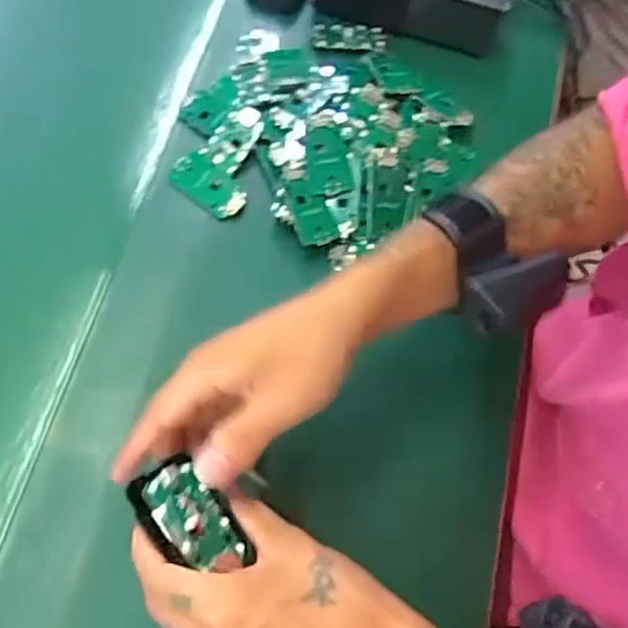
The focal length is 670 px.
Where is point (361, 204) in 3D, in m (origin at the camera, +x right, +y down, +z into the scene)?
(0.031, -0.080, 0.524)

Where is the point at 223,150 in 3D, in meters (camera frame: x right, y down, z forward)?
(-0.074, -0.125, 0.531)

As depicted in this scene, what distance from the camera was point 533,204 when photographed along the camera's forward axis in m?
0.408

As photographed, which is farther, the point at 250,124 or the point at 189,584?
the point at 250,124

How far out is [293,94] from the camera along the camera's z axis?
553mm

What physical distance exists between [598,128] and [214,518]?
312 millimetres

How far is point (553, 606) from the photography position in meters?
0.331

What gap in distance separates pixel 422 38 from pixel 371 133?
0.147 meters

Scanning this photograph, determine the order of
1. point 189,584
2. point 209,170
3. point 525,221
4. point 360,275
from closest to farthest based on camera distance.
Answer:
point 189,584 < point 360,275 < point 525,221 < point 209,170

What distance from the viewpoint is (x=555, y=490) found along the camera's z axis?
46.7 cm

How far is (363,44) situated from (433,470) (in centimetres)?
36.8

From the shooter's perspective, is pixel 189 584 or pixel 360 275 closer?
pixel 189 584

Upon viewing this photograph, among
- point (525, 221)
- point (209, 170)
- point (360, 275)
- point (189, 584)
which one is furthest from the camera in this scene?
point (209, 170)

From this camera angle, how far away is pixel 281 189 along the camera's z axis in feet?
1.679

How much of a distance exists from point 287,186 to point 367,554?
0.889ft

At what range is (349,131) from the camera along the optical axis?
21.17 inches

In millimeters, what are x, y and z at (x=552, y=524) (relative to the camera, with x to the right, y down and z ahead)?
(156, 143, 459)

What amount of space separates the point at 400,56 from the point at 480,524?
0.400m

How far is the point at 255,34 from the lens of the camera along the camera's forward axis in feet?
2.024

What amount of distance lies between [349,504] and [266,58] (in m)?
0.374

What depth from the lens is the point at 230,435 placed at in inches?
13.00

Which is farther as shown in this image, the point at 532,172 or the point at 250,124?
the point at 250,124

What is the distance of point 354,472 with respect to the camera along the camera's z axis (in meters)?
0.479
